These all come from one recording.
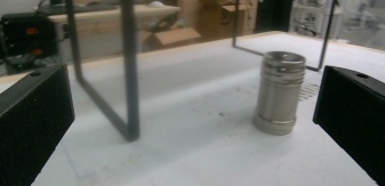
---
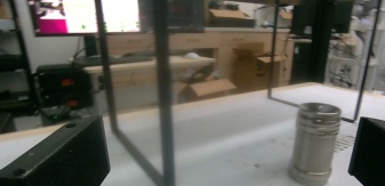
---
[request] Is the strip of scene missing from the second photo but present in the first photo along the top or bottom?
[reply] bottom
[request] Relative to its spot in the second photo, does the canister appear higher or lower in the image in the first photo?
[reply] higher
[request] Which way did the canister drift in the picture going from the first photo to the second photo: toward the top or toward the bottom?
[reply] toward the bottom
